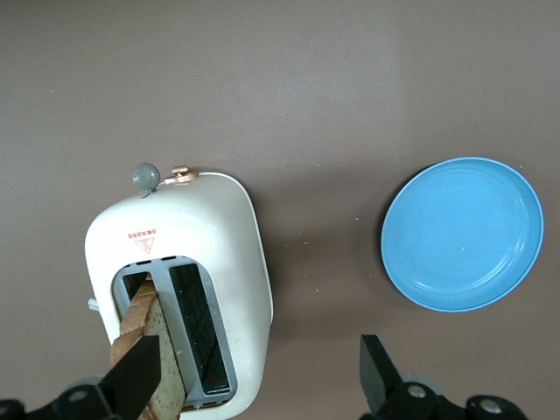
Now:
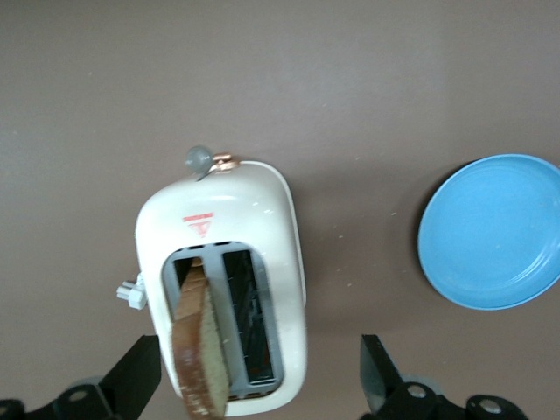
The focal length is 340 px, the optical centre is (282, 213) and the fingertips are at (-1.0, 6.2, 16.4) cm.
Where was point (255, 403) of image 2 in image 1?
[209, 413]
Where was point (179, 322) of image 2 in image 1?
[121, 338]
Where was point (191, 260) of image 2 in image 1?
[143, 274]
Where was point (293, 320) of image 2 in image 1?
[244, 330]
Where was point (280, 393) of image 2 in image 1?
[234, 402]
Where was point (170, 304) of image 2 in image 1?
[121, 318]
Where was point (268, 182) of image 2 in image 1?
[215, 196]
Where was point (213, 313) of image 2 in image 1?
[164, 326]
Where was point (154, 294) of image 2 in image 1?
[106, 309]
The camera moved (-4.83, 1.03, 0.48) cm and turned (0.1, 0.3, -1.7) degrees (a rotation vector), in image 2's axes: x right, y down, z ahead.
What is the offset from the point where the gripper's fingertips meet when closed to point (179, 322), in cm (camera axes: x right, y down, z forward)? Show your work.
In image 1: (121, 338)
Lens distortion: small
Corrected for the turn = (121, 338) rotated by (-0.1, -0.3, 1.7) degrees = (115, 334)
Shift in x = 115 - 179 = -64 px
Pixels from centre = 115 - 282 = -167 px
Depth = (focal length * move right - pixels from centre * move ahead) / shift = (340 * (-4.83) - (-167) * 0.48) / (-64) = (-1642.2 - (-80.16)) / (-64) = -1562.04 / (-64) = 24.4 cm
Right of the camera = (x - centre x) * depth / focal length = (179 - 282) * 24.4 / 340 = -7.4 cm
Down from the camera = (y - centre y) * depth / focal length = (322 - 213) * 24.4 / 340 = 7.8 cm
From the fingertips = (right, down, depth) - fingertips = (-7.4, 7.8, 24.4) - (-1.0, 6.2, 16.4) = (-6.4, 1.6, 8.0) cm
Between the fingers? no
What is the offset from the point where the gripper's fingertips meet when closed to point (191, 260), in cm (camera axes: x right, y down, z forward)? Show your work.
In image 1: (143, 274)
Lens distortion: small
Corrected for the turn = (143, 274) rotated by (-0.1, -0.3, 1.7) degrees = (139, 271)
Shift in x = 139 - 191 = -52 px
Pixels from centre = 139 - 282 = -143 px
Depth = (focal length * move right - pixels from centre * move ahead) / shift = (340 * (-4.83) - (-143) * 0.48) / (-52) = (-1642.2 - (-68.64)) / (-52) = -1573.56 / (-52) = 30.3 cm
Right of the camera = (x - centre x) * depth / focal length = (191 - 282) * 30.3 / 340 = -8.1 cm
Down from the camera = (y - centre y) * depth / focal length = (260 - 213) * 30.3 / 340 = 4.2 cm
From the fingertips = (right, down, depth) - fingertips = (-8.1, 4.2, 30.3) - (-1.0, 6.2, 16.4) = (-7.1, -2.0, 13.9) cm
Between the fingers? no
